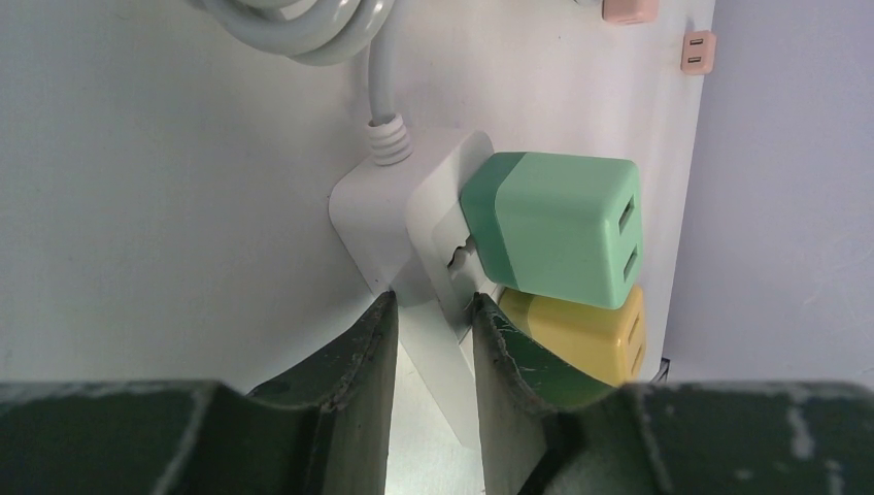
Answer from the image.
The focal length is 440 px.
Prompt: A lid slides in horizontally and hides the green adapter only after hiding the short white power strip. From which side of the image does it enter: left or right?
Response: left

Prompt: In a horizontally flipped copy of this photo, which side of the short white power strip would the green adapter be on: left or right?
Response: left

